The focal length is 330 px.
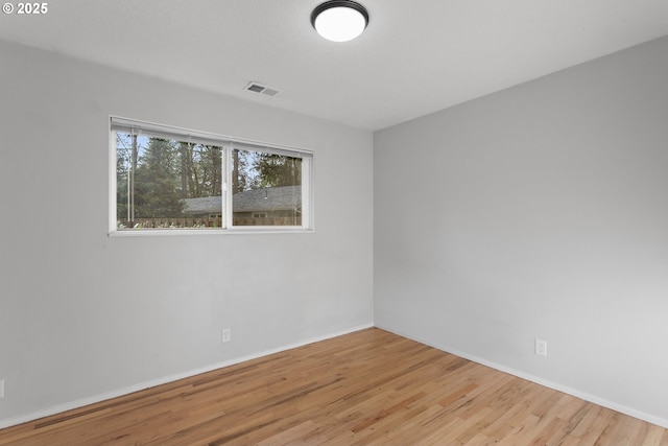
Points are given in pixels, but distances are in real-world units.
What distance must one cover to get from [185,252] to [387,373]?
205 centimetres

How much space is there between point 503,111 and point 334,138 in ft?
5.75

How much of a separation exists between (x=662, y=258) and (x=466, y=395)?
161cm

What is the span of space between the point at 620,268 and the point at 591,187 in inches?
23.9

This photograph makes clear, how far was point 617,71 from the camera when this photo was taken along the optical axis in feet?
7.50

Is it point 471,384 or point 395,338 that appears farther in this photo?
point 395,338

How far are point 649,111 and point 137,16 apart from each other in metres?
3.25

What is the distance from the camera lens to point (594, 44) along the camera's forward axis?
7.20 feet

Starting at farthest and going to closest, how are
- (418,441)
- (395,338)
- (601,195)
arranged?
1. (395,338)
2. (601,195)
3. (418,441)

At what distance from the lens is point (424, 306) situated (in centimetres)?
358

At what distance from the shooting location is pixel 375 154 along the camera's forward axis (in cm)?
416

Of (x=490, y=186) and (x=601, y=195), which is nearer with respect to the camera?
(x=601, y=195)

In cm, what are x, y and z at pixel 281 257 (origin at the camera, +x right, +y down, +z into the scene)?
(-55, 36, 338)

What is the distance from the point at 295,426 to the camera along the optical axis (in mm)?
2127

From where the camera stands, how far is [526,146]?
277cm

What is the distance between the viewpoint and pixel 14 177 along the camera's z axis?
2.14m

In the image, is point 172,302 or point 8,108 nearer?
point 8,108

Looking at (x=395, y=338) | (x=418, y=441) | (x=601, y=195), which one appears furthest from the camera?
(x=395, y=338)

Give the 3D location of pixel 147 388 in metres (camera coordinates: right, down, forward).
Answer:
(-1.48, 1.31, 2.61)

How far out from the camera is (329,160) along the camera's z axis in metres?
3.76

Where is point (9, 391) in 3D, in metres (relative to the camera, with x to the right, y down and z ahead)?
(-2.10, 1.09, 2.12)

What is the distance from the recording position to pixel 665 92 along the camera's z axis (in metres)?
2.10

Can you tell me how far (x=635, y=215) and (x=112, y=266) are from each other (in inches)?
148
